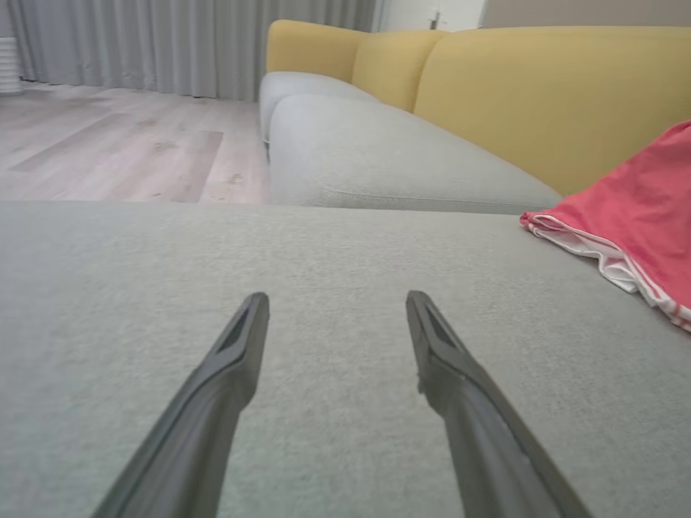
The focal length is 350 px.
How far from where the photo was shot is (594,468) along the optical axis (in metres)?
0.159

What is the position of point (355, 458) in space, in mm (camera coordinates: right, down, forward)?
(4, 86, 147)

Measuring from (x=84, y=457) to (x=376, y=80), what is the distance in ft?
7.285

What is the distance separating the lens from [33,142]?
1.532 m

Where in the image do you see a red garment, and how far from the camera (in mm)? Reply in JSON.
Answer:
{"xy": [681, 209], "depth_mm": 312}

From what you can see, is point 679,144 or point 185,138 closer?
point 679,144

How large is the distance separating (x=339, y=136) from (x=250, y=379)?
2.539 ft

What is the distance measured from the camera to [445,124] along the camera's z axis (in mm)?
1305

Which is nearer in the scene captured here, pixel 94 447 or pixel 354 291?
pixel 94 447

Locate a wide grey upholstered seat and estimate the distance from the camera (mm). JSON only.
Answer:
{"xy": [91, 288], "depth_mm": 214}

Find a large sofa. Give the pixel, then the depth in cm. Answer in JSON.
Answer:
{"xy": [393, 152], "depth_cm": 71.7}

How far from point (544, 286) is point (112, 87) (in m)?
3.780

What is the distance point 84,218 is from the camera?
0.300 metres

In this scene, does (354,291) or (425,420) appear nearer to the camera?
(425,420)

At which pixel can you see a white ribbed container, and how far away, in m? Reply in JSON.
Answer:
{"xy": [1, 65], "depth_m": 2.149}

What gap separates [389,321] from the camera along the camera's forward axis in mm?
222

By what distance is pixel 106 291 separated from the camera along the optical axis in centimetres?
21.3

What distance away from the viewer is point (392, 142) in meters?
0.775

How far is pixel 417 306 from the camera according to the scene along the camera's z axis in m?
0.101

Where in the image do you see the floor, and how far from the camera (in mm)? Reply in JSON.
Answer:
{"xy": [55, 144], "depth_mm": 1532}

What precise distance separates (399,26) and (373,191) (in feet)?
8.426

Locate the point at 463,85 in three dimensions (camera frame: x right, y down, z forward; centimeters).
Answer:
(39.6, -58.3, 121.6)
